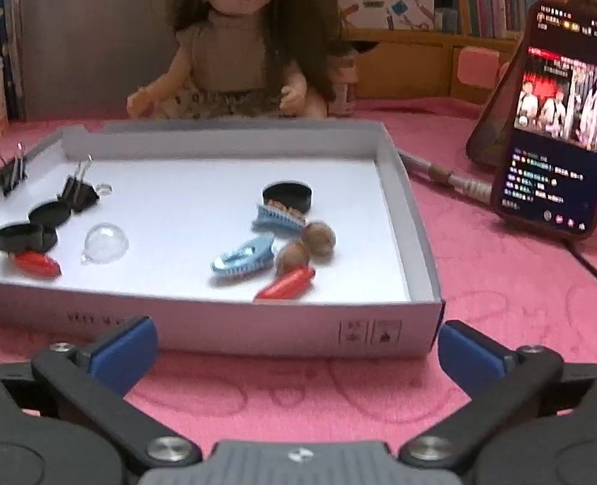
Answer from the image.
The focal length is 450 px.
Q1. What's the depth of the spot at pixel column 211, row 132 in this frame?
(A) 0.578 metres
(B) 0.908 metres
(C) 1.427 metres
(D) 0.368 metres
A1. D

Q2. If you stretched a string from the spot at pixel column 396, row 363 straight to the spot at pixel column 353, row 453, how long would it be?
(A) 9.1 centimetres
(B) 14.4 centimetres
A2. B

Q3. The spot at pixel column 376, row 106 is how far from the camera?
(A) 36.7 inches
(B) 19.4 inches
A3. B

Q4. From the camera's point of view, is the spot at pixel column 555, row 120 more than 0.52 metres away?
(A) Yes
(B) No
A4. B

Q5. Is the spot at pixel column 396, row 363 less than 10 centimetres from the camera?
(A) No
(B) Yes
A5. A

